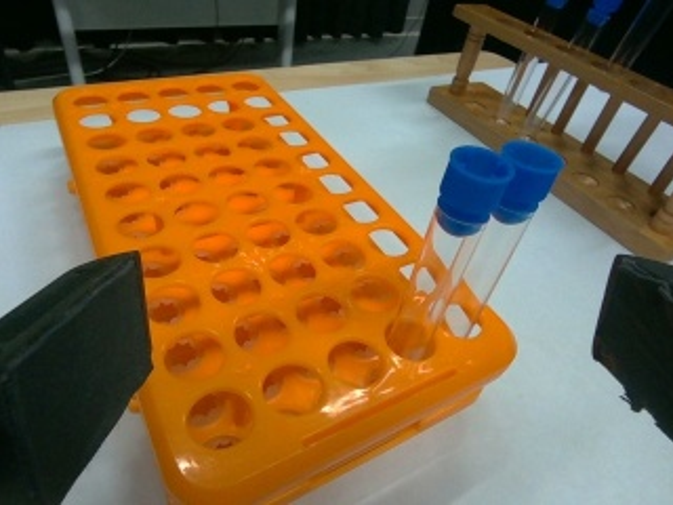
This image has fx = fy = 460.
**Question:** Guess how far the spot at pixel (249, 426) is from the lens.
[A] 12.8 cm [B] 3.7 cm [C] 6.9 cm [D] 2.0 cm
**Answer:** A

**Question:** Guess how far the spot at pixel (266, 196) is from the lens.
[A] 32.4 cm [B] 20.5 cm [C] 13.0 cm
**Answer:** B

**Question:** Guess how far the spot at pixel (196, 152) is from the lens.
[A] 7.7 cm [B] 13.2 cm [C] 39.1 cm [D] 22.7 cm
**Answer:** D

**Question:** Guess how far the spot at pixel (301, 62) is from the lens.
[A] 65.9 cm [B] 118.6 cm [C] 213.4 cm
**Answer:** C

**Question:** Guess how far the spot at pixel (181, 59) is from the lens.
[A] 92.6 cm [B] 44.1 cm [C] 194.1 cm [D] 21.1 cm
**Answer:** C

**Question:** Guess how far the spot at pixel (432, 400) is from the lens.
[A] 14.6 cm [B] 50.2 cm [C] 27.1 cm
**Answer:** A

